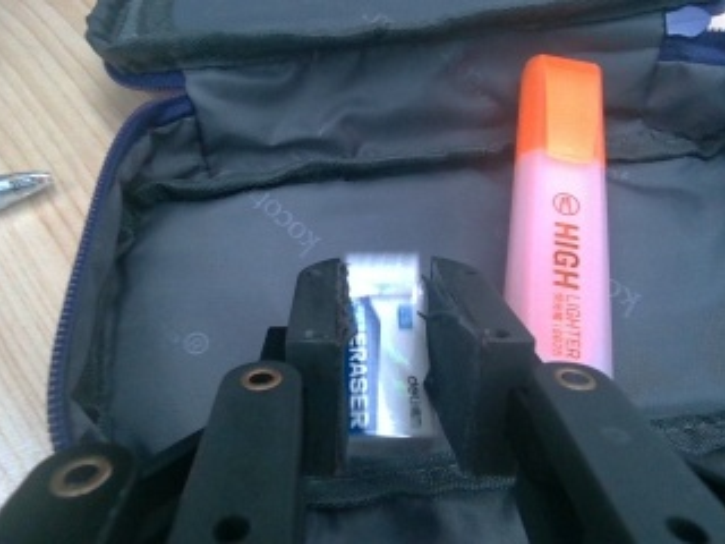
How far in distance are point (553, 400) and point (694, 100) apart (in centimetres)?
14.7

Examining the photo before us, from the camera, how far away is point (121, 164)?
126 mm

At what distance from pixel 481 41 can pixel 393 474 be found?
132 mm

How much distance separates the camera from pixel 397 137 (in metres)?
0.167

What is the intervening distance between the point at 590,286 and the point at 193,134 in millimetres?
125

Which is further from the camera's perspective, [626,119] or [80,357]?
[626,119]

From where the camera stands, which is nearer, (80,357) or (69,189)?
(80,357)

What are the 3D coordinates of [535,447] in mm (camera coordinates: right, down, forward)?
(24, 24, 68)

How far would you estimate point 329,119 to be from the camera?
0.530 ft

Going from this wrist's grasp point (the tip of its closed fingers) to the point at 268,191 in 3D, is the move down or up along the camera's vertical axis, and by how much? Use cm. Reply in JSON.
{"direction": "up", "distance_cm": 3.2}

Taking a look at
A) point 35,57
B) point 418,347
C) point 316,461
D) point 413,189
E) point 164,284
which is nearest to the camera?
point 316,461

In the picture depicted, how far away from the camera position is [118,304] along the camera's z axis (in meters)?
0.133

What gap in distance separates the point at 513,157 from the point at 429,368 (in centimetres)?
9.5

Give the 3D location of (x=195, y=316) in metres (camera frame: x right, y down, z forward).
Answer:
(-0.045, 0.012, 0.133)

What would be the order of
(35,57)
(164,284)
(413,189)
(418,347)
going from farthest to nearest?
(35,57), (413,189), (164,284), (418,347)

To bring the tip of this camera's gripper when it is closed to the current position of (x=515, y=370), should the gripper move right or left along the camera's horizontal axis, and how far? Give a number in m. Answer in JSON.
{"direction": "right", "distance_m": 0.019}

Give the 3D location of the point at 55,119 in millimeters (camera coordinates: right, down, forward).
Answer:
(-115, -57, 178)

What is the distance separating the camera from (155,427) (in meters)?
0.117

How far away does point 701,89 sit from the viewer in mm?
161

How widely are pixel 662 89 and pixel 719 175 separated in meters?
0.033

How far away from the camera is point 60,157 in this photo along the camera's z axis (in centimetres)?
17.0

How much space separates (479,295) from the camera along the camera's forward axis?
89 millimetres

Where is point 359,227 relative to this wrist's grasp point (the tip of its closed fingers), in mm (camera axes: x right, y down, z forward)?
(-6, -20, 38)

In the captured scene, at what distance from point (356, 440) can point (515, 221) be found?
0.254 ft

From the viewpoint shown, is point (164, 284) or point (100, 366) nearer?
point (100, 366)

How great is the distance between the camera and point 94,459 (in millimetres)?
57

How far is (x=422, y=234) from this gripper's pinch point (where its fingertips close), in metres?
0.044
